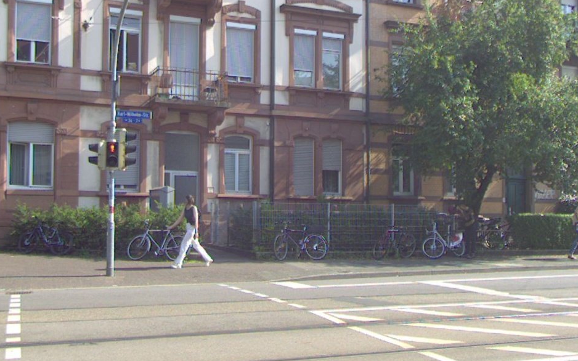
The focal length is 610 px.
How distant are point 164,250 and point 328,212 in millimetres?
4927

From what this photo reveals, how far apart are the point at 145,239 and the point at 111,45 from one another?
11257mm

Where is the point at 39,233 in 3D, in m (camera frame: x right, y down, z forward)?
(-7.15, 1.44, 16.65)

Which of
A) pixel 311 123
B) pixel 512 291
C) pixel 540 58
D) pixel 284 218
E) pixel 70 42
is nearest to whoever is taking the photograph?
pixel 512 291

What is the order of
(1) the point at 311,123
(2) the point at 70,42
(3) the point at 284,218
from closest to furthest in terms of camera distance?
1. (3) the point at 284,218
2. (2) the point at 70,42
3. (1) the point at 311,123

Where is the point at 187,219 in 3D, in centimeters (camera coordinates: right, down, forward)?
(-251, 91, 1477)

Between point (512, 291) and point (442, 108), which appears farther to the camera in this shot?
point (442, 108)

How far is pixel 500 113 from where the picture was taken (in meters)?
19.1

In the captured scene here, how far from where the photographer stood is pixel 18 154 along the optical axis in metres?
18.3

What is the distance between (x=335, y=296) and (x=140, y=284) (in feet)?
11.8

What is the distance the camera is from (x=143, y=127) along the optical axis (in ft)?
64.2

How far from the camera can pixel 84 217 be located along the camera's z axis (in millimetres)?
16511

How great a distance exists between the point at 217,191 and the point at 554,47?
469 inches

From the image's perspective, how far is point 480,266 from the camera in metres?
15.2

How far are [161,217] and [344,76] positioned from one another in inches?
384

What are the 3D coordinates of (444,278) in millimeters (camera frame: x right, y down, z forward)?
(3089, 1898, 12701)

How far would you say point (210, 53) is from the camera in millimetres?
20769

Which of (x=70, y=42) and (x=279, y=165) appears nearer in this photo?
(x=70, y=42)

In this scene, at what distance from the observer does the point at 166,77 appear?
19092 mm

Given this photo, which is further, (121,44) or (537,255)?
(121,44)

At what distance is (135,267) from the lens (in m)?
13.4

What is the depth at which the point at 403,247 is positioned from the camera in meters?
18.1

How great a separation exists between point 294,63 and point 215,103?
399 centimetres
